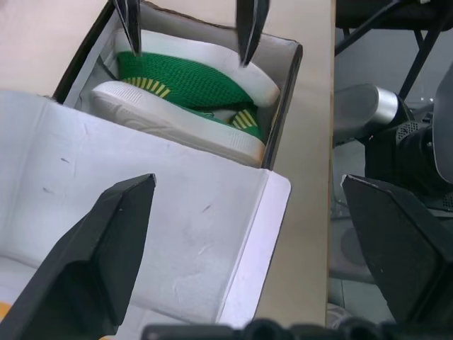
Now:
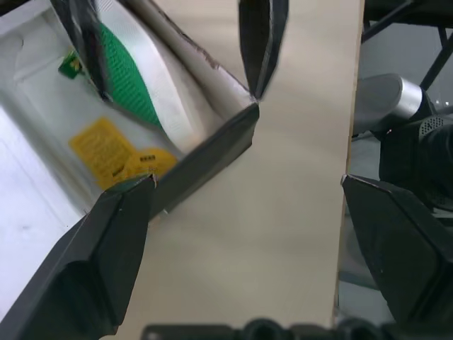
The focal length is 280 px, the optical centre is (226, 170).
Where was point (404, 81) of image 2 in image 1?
[380, 90]
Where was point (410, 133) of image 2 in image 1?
[388, 138]
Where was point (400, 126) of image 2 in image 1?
[380, 132]
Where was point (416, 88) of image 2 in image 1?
[392, 95]
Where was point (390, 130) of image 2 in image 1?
[372, 136]
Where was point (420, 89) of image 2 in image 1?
[395, 96]
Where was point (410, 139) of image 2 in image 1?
[389, 144]
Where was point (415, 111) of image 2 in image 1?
[392, 117]
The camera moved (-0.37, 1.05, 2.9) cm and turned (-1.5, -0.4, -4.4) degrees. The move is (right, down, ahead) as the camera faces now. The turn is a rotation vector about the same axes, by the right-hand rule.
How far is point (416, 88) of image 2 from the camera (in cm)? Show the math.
Same point in image 1: (392, 95)
Lens distortion: too large to triangulate
Depth ~ 38.2 cm
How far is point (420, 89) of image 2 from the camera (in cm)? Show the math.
Same point in image 1: (395, 96)
Lens distortion: small
Corrected for the turn = (395, 96) rotated by (1.5, 0.4, 4.4) degrees = (404, 101)
Disparity in x = 404 - 420 = -16 px
Pixels from centre = 404 - 226 = 178 px
Depth = (focal length * move right - pixels from centre * move ahead) / disparity = (280 * (-0.37) - 178 * 2.9) / (-16) = (-103.6 - 516.2) / (-16) = -619.8 / (-16) = 38.7 cm
